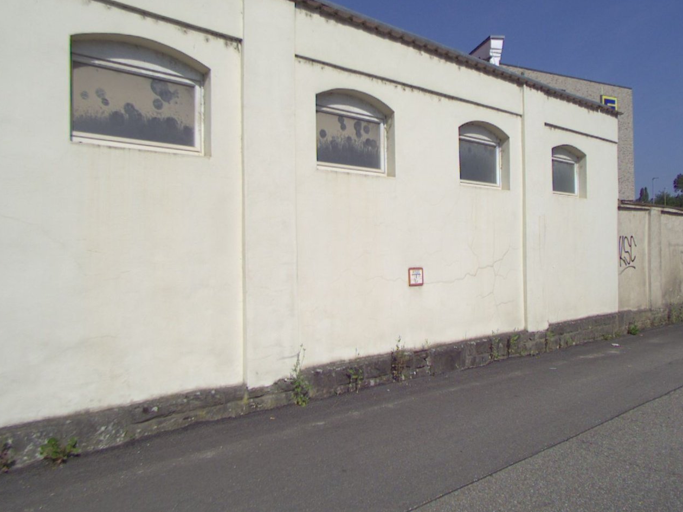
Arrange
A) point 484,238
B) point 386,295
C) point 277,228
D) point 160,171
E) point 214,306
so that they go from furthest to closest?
point 484,238 > point 386,295 > point 277,228 > point 214,306 > point 160,171

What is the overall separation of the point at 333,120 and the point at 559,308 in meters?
5.00

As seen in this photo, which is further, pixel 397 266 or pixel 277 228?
pixel 397 266

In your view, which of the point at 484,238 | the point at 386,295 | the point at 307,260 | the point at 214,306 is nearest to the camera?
the point at 214,306

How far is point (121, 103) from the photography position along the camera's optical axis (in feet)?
14.6

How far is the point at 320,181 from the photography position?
5.59m

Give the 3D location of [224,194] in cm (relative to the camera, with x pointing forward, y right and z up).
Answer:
(487, -107, 53)

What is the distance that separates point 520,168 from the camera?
7.92 meters

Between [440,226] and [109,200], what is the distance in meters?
4.03

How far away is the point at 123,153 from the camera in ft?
14.1

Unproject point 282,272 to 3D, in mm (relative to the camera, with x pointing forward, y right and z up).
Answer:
(5217, -576, -150)

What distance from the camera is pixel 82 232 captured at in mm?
4091

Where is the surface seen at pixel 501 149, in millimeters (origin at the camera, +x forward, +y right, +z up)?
(7939, 2366, 1528)

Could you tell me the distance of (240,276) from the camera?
4996 millimetres

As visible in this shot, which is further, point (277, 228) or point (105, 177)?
point (277, 228)

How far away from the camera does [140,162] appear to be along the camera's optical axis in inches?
173

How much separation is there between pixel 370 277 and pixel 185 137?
2465 millimetres

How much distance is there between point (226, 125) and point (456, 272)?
3.58m

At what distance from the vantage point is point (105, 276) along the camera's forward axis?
4213 mm

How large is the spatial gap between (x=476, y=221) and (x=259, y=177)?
11.2ft

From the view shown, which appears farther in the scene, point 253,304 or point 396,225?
point 396,225

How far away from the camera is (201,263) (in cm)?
475

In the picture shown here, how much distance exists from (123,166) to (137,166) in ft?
0.37
